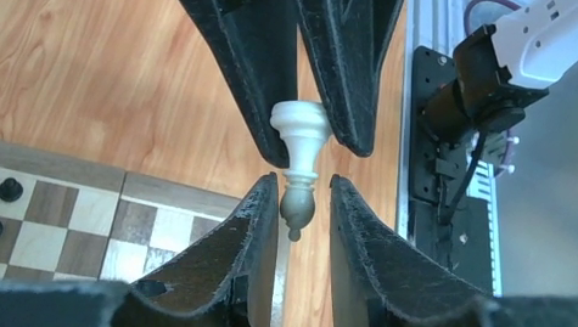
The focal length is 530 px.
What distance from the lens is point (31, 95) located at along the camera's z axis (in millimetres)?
432

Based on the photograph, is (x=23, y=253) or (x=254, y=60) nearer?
(x=254, y=60)

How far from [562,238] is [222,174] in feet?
1.377

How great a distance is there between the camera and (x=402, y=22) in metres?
0.645

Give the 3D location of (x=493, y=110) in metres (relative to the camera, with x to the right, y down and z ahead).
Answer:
(0.196, -0.051, 0.494)

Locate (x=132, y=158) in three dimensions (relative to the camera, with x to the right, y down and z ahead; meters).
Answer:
(-0.132, -0.005, 0.448)

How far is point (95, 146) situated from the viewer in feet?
1.442

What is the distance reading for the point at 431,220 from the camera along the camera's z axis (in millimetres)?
549

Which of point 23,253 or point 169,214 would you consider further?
point 169,214

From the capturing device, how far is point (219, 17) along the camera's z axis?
0.142 m

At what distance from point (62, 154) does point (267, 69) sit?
29.6 cm

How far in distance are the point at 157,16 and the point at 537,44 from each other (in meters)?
0.349

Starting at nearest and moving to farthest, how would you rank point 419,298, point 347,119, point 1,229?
point 419,298
point 347,119
point 1,229

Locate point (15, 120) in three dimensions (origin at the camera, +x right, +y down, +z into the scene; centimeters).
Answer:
(-21.6, -3.4, 42.1)

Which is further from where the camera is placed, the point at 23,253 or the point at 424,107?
the point at 424,107

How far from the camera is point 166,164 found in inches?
18.03

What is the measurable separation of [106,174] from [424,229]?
1.028 ft

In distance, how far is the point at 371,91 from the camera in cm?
14.9

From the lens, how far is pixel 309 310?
0.465m

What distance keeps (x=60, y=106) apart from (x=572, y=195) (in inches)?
23.46

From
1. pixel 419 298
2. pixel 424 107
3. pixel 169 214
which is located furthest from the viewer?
pixel 424 107

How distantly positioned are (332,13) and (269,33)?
1.35 inches

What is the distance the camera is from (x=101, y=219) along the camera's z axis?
397mm
